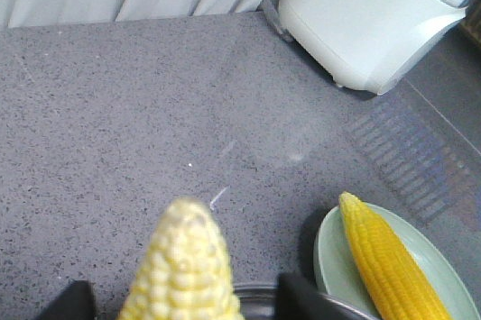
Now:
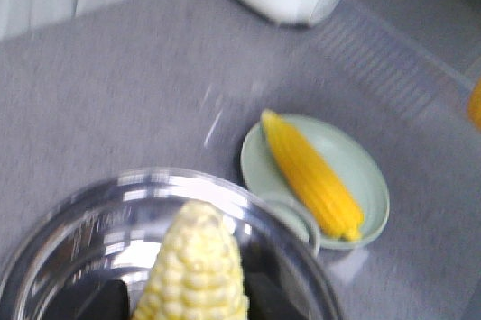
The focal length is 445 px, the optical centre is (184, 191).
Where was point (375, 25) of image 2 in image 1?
[430, 111]
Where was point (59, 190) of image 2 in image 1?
[66, 260]
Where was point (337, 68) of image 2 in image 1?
[400, 151]
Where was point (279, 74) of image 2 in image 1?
[343, 144]
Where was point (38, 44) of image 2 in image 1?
[65, 44]
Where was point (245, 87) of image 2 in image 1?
[307, 153]
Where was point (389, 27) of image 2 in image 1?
[442, 115]
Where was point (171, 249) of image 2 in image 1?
moved
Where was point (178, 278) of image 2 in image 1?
moved
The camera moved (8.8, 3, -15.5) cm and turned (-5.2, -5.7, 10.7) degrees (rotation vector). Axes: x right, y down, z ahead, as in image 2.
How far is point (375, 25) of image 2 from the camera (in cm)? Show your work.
In image 1: (430, 111)
Lens distortion: small
With the camera's turn undone = (430, 111) rotated by (5.2, 5.7, -10.7) degrees = (473, 9)
Disparity in x = 473 - 375 = 98 px
Pixels from centre = 473 - 184 = 289 px
Depth = (focal length * move right - pixels from centre * move ahead) / disparity = (445 * 8.8 - 289 * (-15.5)) / 98 = (3916 - (-4479.5)) / 98 = 8395.5 / 98 = 85.7 cm
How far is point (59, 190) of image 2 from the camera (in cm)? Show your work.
In image 1: (66, 260)
Lens distortion: small
With the camera's turn undone = (66, 260) rotated by (5.2, 5.7, -10.7) degrees = (124, 234)
Disparity in x = 124 - 59 = 65 px
Pixels from centre = 124 - 184 = -60 px
Depth = (focal length * move right - pixels from centre * move ahead) / disparity = (445 * 8.8 - (-60) * (-15.5)) / 65 = (3916 - 930) / 65 = 2986 / 65 = 45.9 cm
